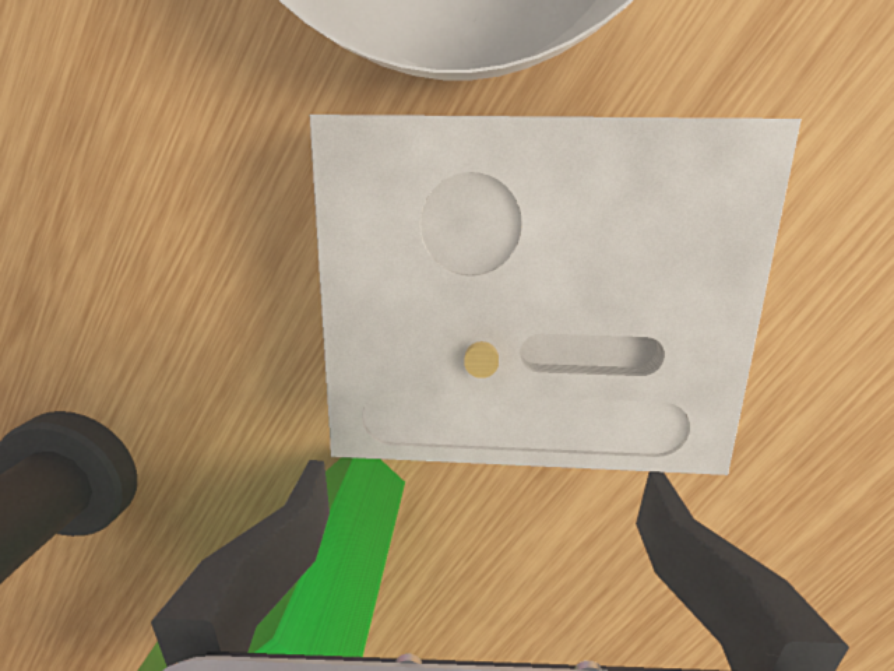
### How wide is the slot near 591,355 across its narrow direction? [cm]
1.9 centimetres

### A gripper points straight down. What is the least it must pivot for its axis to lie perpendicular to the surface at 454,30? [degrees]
0 degrees

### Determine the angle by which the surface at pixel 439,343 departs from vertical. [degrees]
90 degrees

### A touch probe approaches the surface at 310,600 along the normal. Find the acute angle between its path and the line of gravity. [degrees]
90 degrees

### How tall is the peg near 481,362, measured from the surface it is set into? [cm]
0.6 centimetres

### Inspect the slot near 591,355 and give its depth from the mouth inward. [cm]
1.1 centimetres

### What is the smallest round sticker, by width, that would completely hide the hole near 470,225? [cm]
4.4 centimetres

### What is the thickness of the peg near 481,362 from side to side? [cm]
1.6 centimetres

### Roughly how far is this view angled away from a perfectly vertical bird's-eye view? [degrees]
18 degrees

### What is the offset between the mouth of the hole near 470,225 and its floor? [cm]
0.4 centimetres

